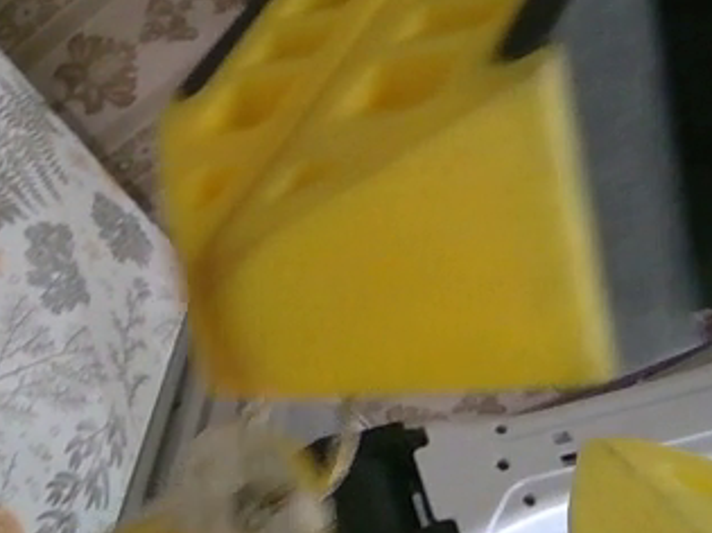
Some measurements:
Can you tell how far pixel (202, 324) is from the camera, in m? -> 0.078
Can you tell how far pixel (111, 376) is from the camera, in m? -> 0.517
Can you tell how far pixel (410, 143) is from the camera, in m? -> 0.078
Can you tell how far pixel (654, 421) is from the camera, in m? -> 0.426
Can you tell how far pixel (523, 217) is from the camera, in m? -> 0.081
